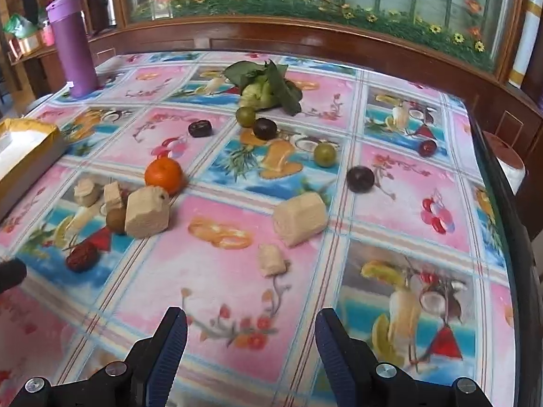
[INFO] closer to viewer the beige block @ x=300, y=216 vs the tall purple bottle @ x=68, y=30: beige block
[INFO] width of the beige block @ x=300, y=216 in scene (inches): 1.7
